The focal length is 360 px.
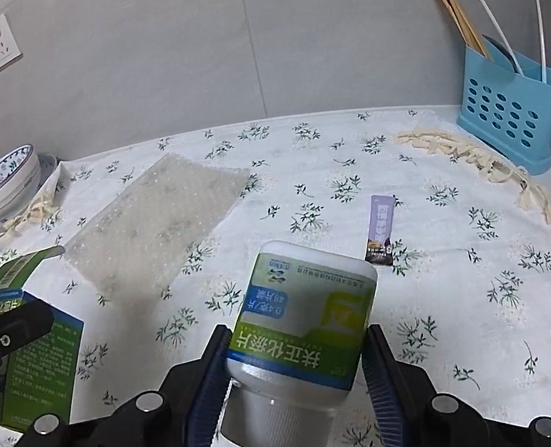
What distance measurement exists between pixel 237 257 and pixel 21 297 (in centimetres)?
23.7

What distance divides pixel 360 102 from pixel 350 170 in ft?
0.519

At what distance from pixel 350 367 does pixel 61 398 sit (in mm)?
177

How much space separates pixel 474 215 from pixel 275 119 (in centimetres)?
33.2

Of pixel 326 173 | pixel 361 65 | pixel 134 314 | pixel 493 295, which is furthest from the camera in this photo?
pixel 361 65

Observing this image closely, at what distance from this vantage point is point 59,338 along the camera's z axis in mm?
174

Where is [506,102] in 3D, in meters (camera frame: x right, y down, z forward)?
(0.290, -0.161, 0.369)

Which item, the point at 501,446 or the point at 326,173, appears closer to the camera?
the point at 501,446

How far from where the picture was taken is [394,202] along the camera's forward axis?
0.380 m

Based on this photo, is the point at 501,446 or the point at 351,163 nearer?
the point at 501,446

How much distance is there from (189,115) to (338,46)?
25.6 centimetres

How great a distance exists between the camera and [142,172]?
1.684 feet

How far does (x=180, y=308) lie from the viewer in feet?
1.100

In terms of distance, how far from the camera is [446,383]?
240 millimetres

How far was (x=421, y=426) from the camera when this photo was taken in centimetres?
6.4

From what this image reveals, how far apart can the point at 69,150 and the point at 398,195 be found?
0.571 meters

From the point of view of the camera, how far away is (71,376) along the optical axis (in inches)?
6.91

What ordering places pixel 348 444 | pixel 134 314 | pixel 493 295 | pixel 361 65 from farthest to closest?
1. pixel 361 65
2. pixel 134 314
3. pixel 493 295
4. pixel 348 444

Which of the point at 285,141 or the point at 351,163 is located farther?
the point at 285,141

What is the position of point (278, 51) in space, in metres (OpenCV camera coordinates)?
(0.002, -0.248, 0.475)

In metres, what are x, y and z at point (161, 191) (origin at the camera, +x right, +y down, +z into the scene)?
(-0.155, -0.044, 0.466)

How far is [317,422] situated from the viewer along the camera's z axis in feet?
0.309

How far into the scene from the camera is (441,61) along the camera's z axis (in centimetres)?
46.3
